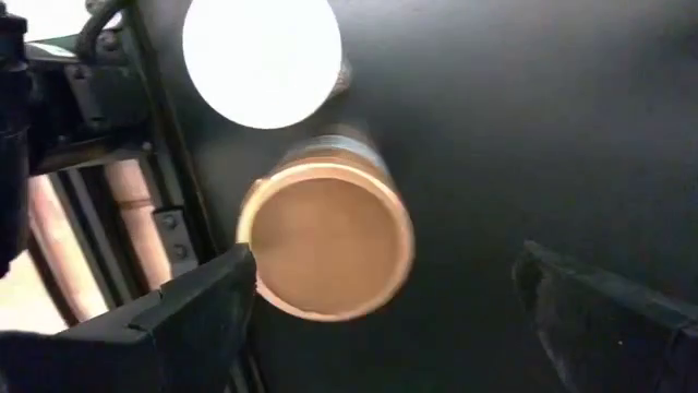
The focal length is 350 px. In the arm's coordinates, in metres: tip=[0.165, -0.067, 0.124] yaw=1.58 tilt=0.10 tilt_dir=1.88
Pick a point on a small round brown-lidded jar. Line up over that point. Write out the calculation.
Small round brown-lidded jar: pixel (325, 240)
Where the gripper would land: (380, 251)
Offset right in the picture: about -0.018 m
Offset up in the picture: about 0.003 m
Picture right, in the arm's axes = (cos(yaw), sin(yaw)) = (cos(1.58), sin(1.58)) = (-0.009, 1.000)
Picture up, in the arm's axes = (-sin(yaw), cos(yaw)) = (-1.000, -0.009)
Move = offset right * picture right + offset up * picture up = -0.018 * (-0.009, 1.000) + 0.003 * (-1.000, -0.009) = (-0.003, -0.018) m
Target = tip + move = (0.165, -0.067) + (-0.003, -0.018) = (0.162, -0.085) m
Distance to move = sqrt((-0.003)^2 + (-0.018)^2) = 0.018 m
Lined up to begin with (within 0.02 m)? 0.018 < 0.02, so yes
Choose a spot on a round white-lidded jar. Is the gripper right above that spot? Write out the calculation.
Round white-lidded jar: pixel (262, 57)
Where the gripper would land: (380, 251)
Offset right in the picture: about -0.034 m
Offset up in the picture: about 0.060 m
Picture right, in the arm's axes = (cos(yaw), sin(yaw)) = (cos(1.58), sin(1.58)) = (-0.009, 1.000)
Picture up, in the arm's axes = (-sin(yaw), cos(yaw)) = (-1.000, -0.009)
Move = offset right * picture right + offset up * picture up = -0.034 * (-0.009, 1.000) + 0.060 * (-1.000, -0.009) = (-0.060, -0.035) m
Target = tip + move = (0.165, -0.067) + (-0.060, -0.035) = (0.105, -0.102) m
Distance to move = sqrt((-0.060)^2 + (-0.035)^2) = 0.069 m
Lined up (within 0.02 m)? 0.069 >= 0.02, so no
